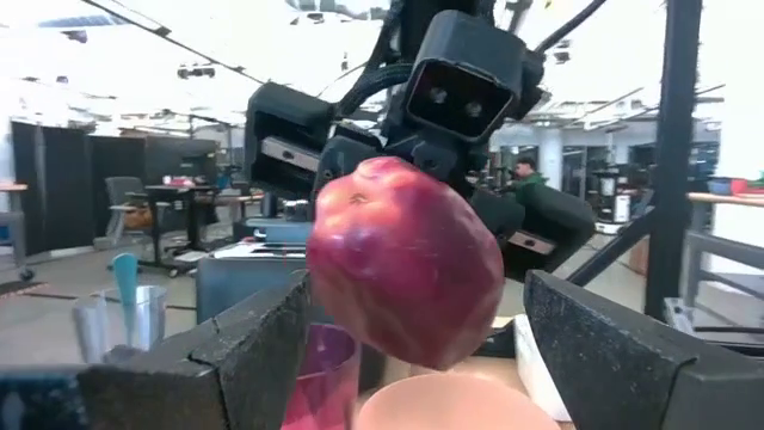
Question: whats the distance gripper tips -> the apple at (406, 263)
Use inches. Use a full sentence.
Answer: The separation between the fingertips and the apple at (406, 263) measures 0.3 inches.

